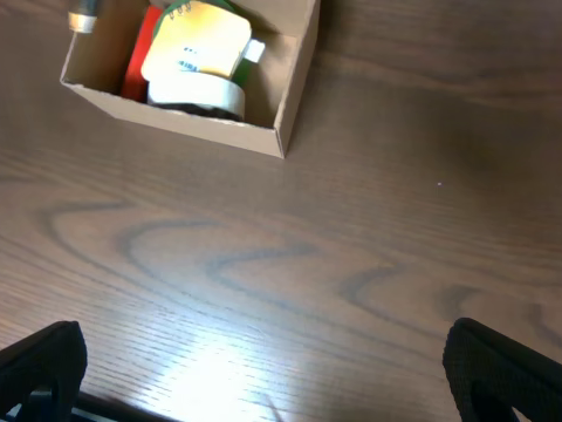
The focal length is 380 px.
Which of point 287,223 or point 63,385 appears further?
point 287,223

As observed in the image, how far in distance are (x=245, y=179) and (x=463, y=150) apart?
0.218 metres

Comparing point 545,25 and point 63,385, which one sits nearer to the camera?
point 63,385

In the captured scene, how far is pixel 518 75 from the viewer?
0.385m

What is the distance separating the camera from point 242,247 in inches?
15.17

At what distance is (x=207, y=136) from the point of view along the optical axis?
38.2 centimetres

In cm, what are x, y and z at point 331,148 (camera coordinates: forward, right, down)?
(39.0, 5.1, -6.4)

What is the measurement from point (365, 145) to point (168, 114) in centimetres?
19.5

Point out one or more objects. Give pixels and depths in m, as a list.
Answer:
- box [278,117]: 0.292 m

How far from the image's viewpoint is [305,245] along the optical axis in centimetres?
38.2

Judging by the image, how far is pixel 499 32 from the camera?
0.391 m

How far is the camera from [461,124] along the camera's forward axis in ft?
1.260

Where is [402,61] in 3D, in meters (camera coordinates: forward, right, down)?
(0.394, 0.124, -0.153)

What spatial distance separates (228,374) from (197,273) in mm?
104

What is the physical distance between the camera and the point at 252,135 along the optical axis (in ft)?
1.073

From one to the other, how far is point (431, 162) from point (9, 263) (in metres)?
0.458

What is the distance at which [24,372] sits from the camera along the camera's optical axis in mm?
71
